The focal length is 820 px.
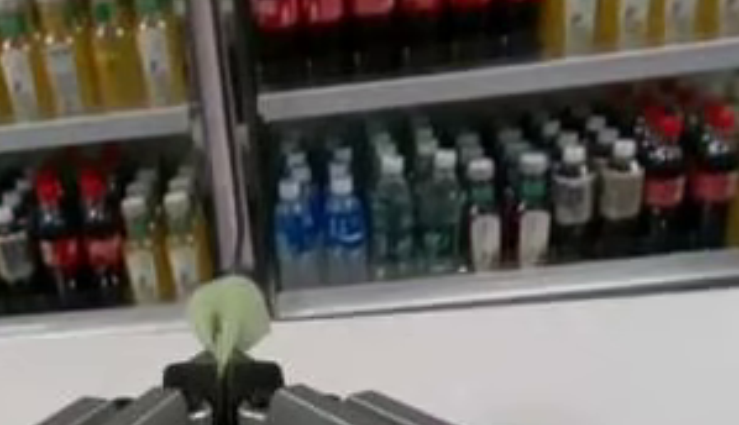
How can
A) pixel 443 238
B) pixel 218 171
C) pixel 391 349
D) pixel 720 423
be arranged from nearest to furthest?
pixel 720 423 < pixel 391 349 < pixel 218 171 < pixel 443 238

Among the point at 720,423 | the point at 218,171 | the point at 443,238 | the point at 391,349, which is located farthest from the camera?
the point at 443,238

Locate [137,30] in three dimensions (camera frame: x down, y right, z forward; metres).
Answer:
(-0.275, -0.353, 1.213)

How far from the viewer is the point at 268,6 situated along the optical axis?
120.2 centimetres

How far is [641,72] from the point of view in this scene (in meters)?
1.262

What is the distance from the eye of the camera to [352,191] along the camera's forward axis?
51.81 inches

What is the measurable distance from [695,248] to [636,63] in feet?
1.034

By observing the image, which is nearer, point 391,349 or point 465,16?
point 391,349

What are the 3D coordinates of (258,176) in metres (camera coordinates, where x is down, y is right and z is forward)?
(-0.053, -0.169, 1.217)

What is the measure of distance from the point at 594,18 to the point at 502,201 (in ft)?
0.983

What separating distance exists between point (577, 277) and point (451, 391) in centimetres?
93.1

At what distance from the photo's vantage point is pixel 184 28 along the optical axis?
111.7 cm

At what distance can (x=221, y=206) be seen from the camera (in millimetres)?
1165

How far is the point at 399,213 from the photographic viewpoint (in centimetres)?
131.3

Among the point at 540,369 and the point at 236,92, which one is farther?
the point at 236,92

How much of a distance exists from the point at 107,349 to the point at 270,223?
83.9 centimetres

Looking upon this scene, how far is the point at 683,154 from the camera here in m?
1.344

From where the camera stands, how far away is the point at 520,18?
4.169 feet

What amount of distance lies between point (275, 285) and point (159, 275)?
19.3 cm

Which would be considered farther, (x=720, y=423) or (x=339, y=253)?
(x=339, y=253)

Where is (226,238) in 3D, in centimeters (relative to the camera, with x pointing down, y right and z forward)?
(3.8, -21.2, 118.4)

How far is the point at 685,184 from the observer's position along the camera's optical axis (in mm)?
1344

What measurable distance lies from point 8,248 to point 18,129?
0.210m
